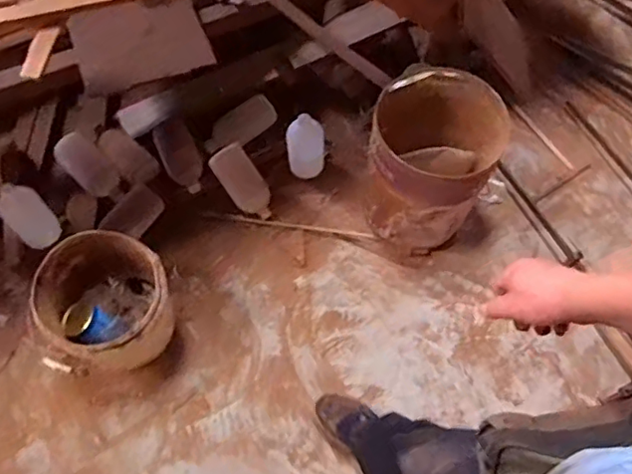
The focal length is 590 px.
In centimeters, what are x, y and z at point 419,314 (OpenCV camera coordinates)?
(25.0, 18.6, 142.3)

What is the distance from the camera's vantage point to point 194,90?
157.2cm

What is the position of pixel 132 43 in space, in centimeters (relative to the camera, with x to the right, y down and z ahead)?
(-49.0, -51.8, 157.7)

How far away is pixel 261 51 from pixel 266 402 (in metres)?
0.929

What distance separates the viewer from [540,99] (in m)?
1.723

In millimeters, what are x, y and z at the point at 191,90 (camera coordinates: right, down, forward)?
(-332, -391, 1571)

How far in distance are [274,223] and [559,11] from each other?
3.921 ft

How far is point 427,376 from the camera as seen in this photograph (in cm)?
136.4

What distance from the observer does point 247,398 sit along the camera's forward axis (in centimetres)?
134.8

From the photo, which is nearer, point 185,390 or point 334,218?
point 185,390

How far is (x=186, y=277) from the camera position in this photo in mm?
1498

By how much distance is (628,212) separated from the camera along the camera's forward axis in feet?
5.084

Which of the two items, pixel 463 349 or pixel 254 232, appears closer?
pixel 463 349

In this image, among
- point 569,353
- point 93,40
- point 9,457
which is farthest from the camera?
point 93,40

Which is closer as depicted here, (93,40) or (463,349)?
(463,349)

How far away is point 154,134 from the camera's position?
5.105 ft

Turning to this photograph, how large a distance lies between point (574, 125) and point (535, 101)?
133 millimetres

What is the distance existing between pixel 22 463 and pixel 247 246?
0.695 metres

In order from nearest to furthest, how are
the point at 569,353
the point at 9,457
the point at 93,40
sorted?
the point at 9,457
the point at 569,353
the point at 93,40

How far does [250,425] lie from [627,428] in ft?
3.074

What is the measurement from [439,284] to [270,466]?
22.51 inches

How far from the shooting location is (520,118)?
1.679 metres

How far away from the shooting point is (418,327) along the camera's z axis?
1.410m
